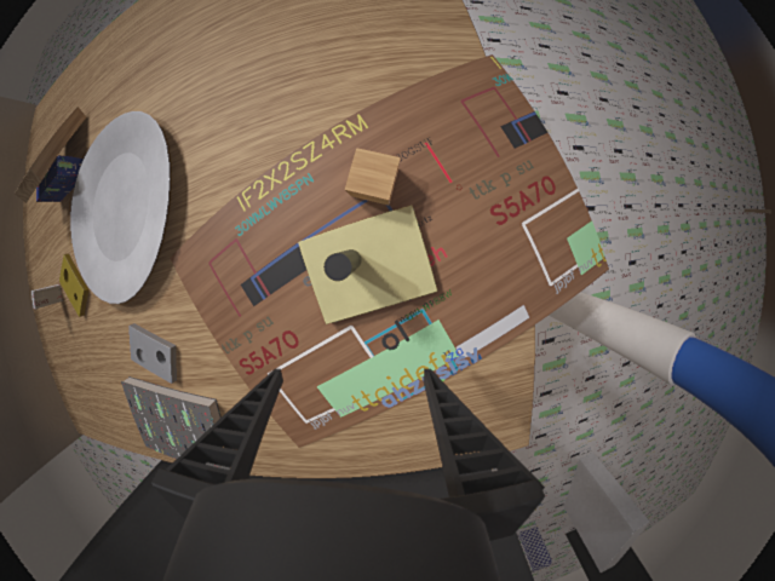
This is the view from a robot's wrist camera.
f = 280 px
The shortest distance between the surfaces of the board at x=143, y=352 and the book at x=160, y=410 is 0.016 meters.
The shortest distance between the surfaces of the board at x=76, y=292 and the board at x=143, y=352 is 0.132 meters.
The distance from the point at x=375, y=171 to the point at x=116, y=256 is 0.357 meters.
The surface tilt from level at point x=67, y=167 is 90°.
